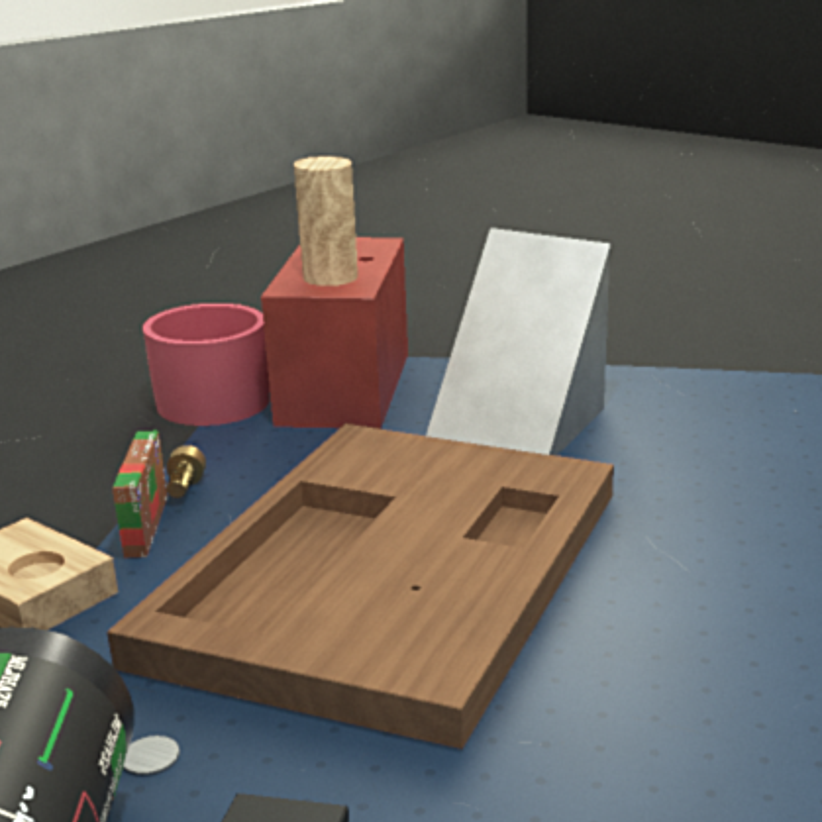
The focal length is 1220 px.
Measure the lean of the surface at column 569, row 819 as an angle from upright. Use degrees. 90°
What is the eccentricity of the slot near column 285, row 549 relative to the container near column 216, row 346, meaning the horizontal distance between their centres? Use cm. 22.2 cm
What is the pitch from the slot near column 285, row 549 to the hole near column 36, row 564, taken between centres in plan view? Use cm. 10.7 cm
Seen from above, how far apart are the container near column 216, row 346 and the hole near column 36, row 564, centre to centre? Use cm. 22.2 cm
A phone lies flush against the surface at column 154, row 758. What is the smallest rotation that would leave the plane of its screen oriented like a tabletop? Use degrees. 1°
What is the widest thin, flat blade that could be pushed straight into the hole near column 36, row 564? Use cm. 2.4 cm
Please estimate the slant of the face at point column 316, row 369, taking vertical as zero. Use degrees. 0°
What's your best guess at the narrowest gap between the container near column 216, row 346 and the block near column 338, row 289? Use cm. 0.9 cm
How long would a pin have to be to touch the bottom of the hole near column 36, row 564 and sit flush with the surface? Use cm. 0.6 cm
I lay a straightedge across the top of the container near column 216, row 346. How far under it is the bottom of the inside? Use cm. 4.6 cm
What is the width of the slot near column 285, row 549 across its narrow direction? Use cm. 5.2 cm
